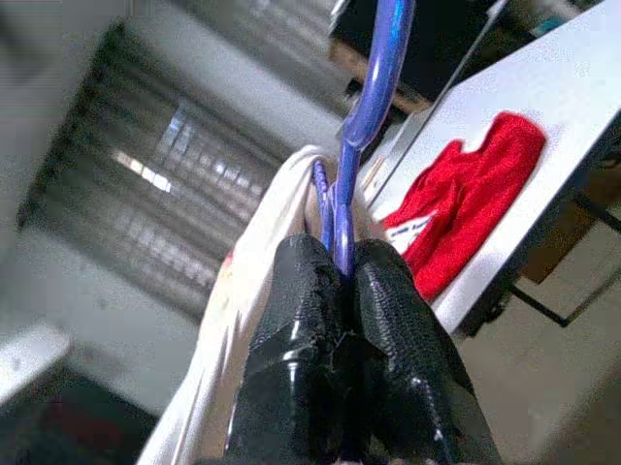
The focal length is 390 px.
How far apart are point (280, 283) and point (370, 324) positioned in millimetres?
18

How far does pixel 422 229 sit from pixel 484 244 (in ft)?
0.382

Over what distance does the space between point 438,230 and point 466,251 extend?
58 millimetres

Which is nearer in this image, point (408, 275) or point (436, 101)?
point (408, 275)

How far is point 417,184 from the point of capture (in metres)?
0.705

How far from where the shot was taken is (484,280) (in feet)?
1.352

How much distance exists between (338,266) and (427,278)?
42.9 centimetres

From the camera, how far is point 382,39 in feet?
0.210

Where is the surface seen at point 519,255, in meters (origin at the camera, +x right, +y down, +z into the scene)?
(0.222, 0.023, 0.407)

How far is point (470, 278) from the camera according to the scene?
43.6cm

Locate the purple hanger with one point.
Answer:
[366,107]

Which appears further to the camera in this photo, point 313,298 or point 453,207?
point 453,207

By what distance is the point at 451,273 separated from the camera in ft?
1.503

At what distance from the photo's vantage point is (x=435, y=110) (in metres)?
1.031

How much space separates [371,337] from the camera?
0.207 feet

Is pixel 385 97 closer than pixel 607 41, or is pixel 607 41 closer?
pixel 385 97

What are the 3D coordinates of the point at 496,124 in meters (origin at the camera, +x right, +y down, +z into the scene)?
(0.260, -0.151, 0.534)

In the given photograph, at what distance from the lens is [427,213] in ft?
1.925
